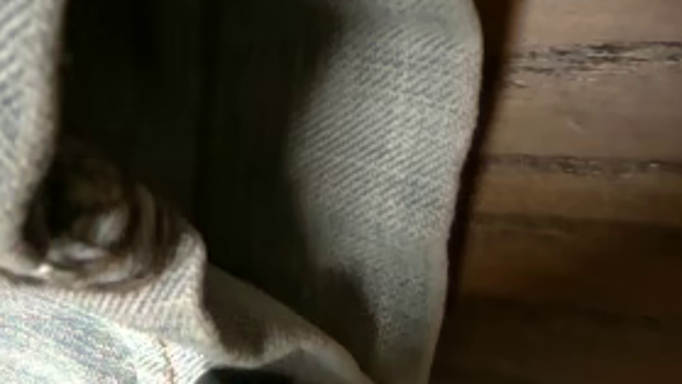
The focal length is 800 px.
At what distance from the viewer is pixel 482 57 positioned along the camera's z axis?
0.255 feet

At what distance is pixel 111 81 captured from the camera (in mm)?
89

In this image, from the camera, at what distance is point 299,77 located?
8.4 cm

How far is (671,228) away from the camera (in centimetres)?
7.9

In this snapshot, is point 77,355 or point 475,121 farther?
point 77,355

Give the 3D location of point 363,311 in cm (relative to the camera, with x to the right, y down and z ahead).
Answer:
(0.2, 1.3, 9.1)

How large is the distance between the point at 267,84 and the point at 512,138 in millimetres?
26

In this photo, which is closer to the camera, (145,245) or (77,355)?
(145,245)

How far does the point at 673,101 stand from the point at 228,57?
44 millimetres

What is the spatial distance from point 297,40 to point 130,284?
0.032 meters

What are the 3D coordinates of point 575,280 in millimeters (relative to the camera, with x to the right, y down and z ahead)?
(23, 9, 85)

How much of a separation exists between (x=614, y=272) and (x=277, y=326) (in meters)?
0.035

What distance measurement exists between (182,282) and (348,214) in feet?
0.065

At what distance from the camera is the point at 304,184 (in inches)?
3.50

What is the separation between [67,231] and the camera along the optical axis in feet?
0.257

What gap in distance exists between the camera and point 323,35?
0.266 feet

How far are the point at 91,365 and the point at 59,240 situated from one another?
36 mm

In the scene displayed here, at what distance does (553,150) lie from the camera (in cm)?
8.1

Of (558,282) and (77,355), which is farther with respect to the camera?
(77,355)

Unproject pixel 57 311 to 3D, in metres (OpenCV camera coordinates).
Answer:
(-0.039, 0.016, 0.106)

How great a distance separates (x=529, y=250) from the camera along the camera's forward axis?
0.281 feet
